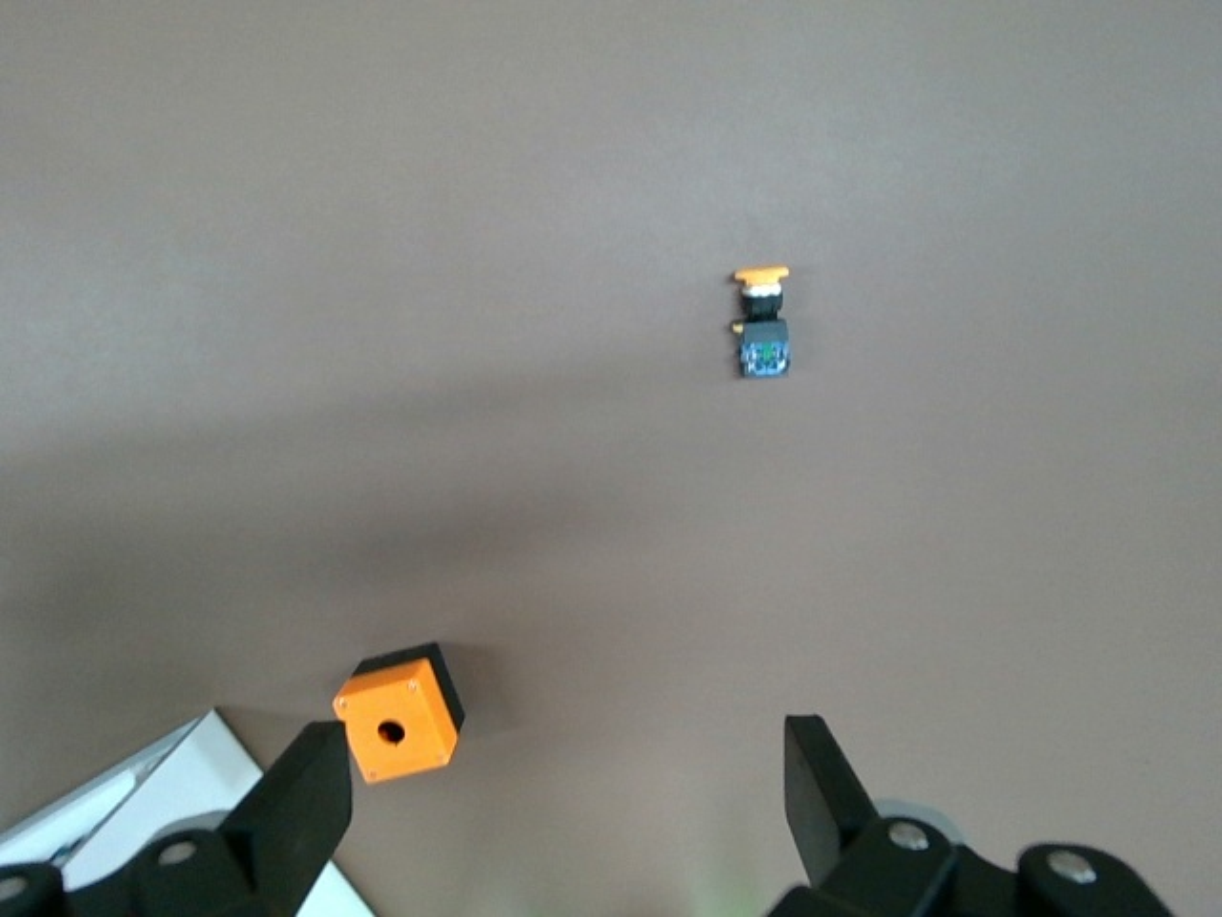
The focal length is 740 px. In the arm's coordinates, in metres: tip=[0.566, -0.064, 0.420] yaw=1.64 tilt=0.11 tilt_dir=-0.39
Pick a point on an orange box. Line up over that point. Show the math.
Orange box: pixel (401, 711)
Spot straight below the gripper: (623, 420)
Error right in the image: about -0.170 m
Error up in the image: about -0.214 m
Image right, in the arm's axes = (cos(yaw), sin(yaw)) = (cos(1.64), sin(1.64)) = (-0.069, 0.998)
Image up, in the arm's axes = (-sin(yaw), cos(yaw)) = (-0.998, -0.069)
Move = error right * image right + error up * image up = -0.170 * (-0.069, 0.998) + (-0.214) * (-0.998, -0.069) = (0.225, -0.155) m
Goal = tip + move = (0.566, -0.064) + (0.225, -0.155) = (0.791, -0.219) m
Length of the move = sqrt(0.225^2 + (-0.155)^2) = 0.273 m
Lined up already (within 0.02 m)? 0.273 >= 0.02, so no
